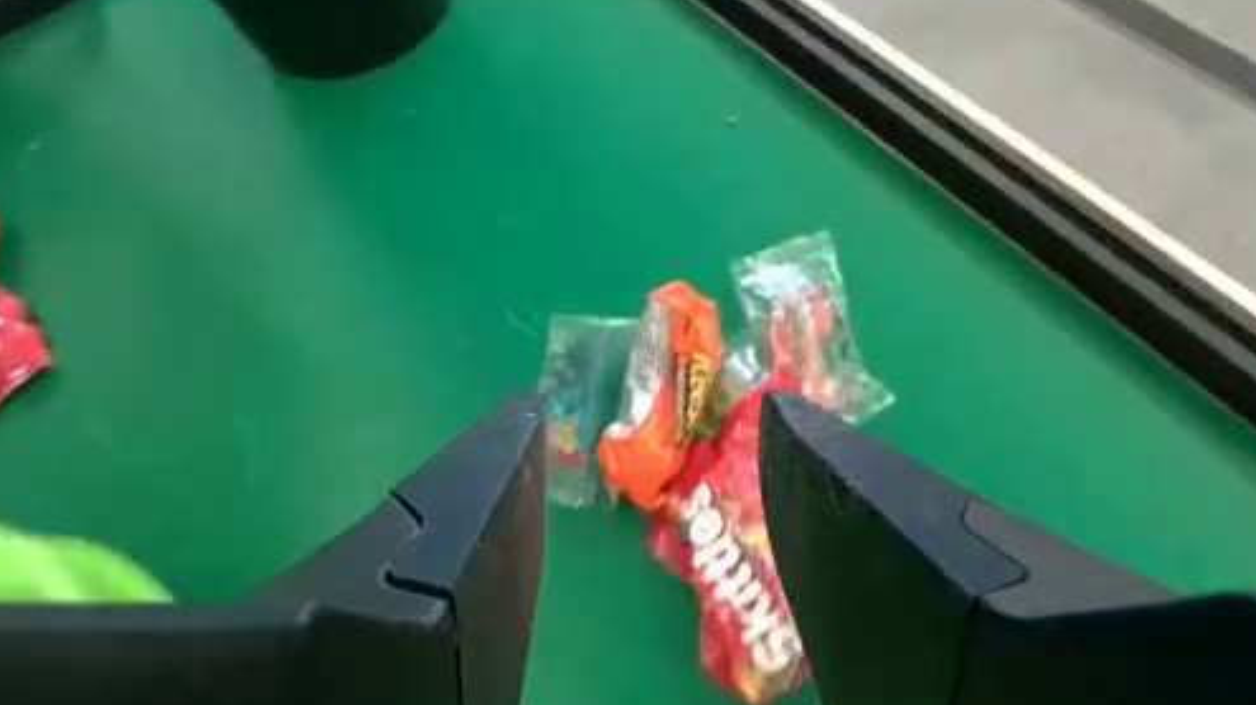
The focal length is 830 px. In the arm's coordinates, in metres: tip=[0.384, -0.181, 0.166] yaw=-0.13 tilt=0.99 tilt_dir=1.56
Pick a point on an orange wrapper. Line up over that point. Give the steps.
Orange wrapper: pixel (671, 414)
Spot straight below the gripper: (731, 675)
Error right in the image ≈ -0.012 m
Error up in the image ≈ 0.076 m
Image right, in the arm's axes = (cos(yaw), sin(yaw)) = (cos(-0.13), sin(-0.13)) = (0.992, -0.130)
Image up, in the arm's axes = (-sin(yaw), cos(yaw)) = (0.130, 0.992)
Move = error right × image right + error up × image up = -0.012 × (0.992, -0.130) + 0.076 × (0.130, 0.992) = (-0.002, 0.077) m
Target = tip + move = (0.384, -0.181) + (-0.002, 0.077) = (0.382, -0.104) m
Distance to move = √((-0.002)² + 0.077²) = 0.077 m
Lined up before the move (within 0.02 m)? 0.077 ≥ 0.02, so no
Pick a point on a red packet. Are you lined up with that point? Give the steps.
Red packet: pixel (742, 576)
Spot straight below the gripper: (731, 675)
Error right in the image ≈ 0.006 m
Error up in the image ≈ 0.025 m
Image right, in the arm's axes = (cos(yaw), sin(yaw)) = (cos(-0.13), sin(-0.13)) = (0.992, -0.130)
Image up, in the arm's axes = (-sin(yaw), cos(yaw)) = (0.130, 0.992)
Move = error right × image right + error up × image up = 0.006 × (0.992, -0.130) + 0.025 × (0.130, 0.992) = (0.009, 0.024) m
Target = tip + move = (0.384, -0.181) + (0.009, 0.024) = (0.393, -0.157) m
Distance to move = √(0.009² + 0.024²) = 0.026 m
Lined up (within 0.02 m)? 0.026 ≥ 0.02, so no
